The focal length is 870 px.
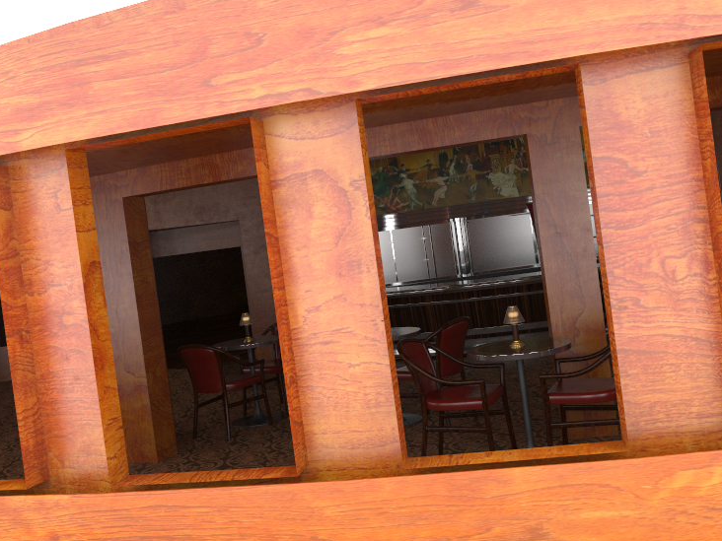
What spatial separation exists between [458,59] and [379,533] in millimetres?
1813

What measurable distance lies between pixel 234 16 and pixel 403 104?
6.19 feet

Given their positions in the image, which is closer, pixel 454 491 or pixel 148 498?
pixel 454 491

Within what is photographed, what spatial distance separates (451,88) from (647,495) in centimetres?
167

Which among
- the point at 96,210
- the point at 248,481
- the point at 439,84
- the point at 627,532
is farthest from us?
the point at 96,210

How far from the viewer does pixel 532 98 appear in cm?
556

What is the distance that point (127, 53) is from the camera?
346 centimetres

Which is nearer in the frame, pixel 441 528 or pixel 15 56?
pixel 441 528

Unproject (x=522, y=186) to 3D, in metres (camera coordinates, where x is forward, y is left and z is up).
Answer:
(15.35, -2.81, 1.47)

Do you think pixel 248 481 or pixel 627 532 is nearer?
pixel 627 532

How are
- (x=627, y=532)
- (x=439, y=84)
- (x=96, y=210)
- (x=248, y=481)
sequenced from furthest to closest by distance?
(x=96, y=210) > (x=248, y=481) > (x=439, y=84) > (x=627, y=532)

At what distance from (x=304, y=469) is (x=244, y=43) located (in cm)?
174

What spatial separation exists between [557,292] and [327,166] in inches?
110

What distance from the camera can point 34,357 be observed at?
3.94m

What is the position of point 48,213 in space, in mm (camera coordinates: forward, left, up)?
(3856, 1396, 256)

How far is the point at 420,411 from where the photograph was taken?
737 cm

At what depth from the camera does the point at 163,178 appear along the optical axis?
254 inches

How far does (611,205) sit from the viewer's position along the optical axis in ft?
11.1

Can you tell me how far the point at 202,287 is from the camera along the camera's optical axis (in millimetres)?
27772

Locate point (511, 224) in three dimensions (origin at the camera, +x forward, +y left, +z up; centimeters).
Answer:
(1557, -265, 82)

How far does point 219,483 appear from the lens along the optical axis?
3733mm

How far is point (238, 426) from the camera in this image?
7657mm

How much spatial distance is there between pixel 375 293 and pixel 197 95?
106 centimetres
